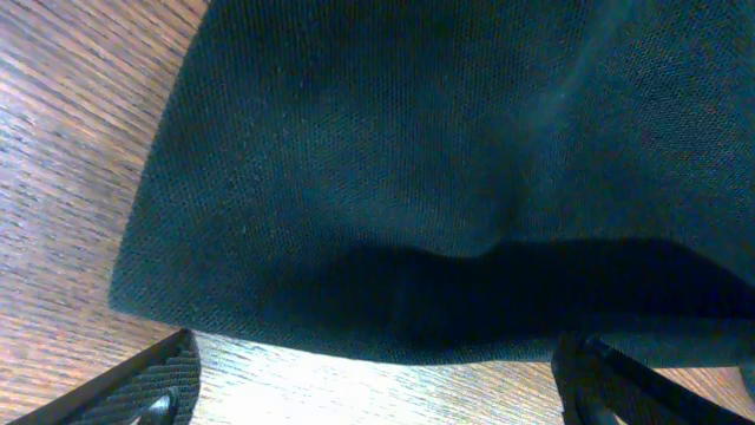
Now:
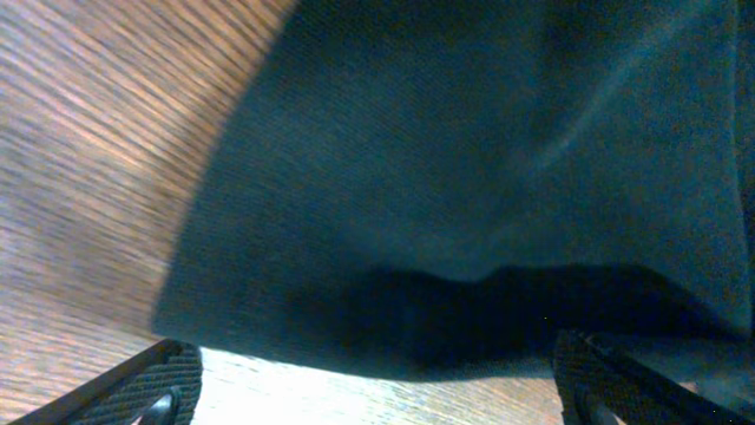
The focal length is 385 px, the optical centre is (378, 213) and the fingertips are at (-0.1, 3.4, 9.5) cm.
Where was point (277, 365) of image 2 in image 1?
[252, 346]
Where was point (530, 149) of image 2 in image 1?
[520, 105]
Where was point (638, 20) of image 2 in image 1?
out of view
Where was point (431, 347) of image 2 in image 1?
[424, 328]
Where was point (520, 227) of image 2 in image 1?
[520, 195]
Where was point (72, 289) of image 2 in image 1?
[42, 271]
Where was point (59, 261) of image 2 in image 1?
[25, 241]
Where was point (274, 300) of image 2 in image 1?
[243, 275]
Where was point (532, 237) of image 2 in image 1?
[535, 207]
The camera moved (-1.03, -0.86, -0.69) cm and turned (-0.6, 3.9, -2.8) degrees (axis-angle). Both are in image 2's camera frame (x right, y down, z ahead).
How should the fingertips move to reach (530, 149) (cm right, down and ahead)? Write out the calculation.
Same point in image 1: (520, 105)
Lens distortion: small
Without the rotation = (520, 105) rotated by (0.6, -3.9, 2.8) degrees = (496, 109)
Parallax in y = 109 - 149 = -40 px
Pixels from centre = 109 - 213 = -104 px
Depth = (focal length * move down - pixels from centre * move ahead) / parallax = (385 * (-0.86) - (-104) * (-0.69)) / (-40) = (-331.1 - 71.76) / (-40) = -402.86 / (-40) = 10.1 cm
Right of the camera = (x - centre x) * depth / focal length = (530 - 378) * 10.1 / 385 = 4.0 cm
Down from the camera = (y - centre y) * depth / focal length = (149 - 213) * 10.1 / 385 = -1.7 cm
From the fingertips = (right, down, depth) - fingertips = (4.0, -1.7, 10.1) - (-0.1, 3.4, 9.5) = (4.1, -5.1, 0.6) cm
Would the fingertips close on that exact spot? no
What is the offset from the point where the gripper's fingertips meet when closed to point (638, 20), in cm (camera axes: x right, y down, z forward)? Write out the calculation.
Same point in image 1: out of view, so can't triangulate
Depth ~ 9.0 cm
Right of the camera = (x - centre x) * depth / focal length = (638 - 378) * 9.0 / 385 = 6.1 cm
Down from the camera = (y - centre y) * depth / focal length = (20 - 213) * 9.0 / 385 = -4.5 cm
From the fingertips = (right, down, depth) - fingertips = (6.1, -4.5, 9.0) - (-0.1, 3.4, 9.5) = (6.2, -7.9, -0.5) cm
Would the fingertips close on that exact spot? no
